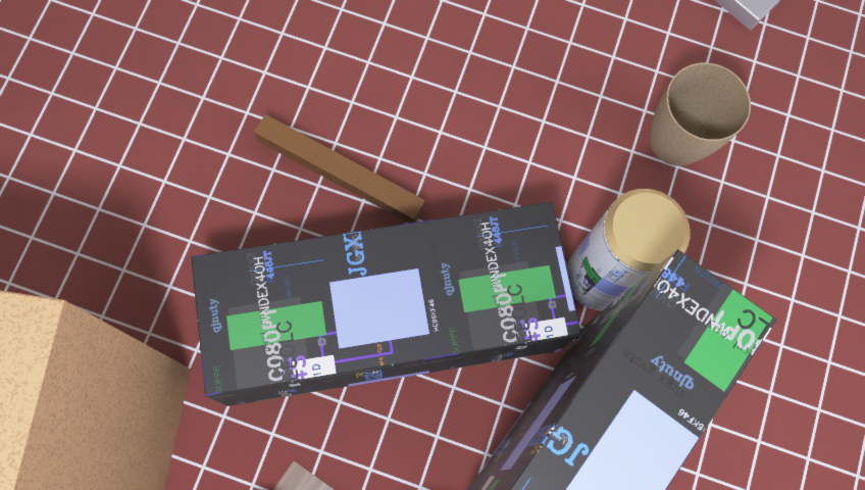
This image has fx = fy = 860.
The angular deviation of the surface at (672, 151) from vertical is 7°.
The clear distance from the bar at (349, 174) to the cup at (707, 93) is 18 cm.
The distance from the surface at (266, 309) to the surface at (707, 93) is 37 cm.
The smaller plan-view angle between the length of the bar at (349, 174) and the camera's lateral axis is 29°.
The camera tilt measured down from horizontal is 75°.
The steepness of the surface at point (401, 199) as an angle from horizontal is 0°.
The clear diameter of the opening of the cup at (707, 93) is 6 cm.
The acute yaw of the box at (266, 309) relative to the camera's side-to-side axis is 10°.
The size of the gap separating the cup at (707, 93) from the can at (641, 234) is 7 cm.
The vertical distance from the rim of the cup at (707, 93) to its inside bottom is 7 cm.
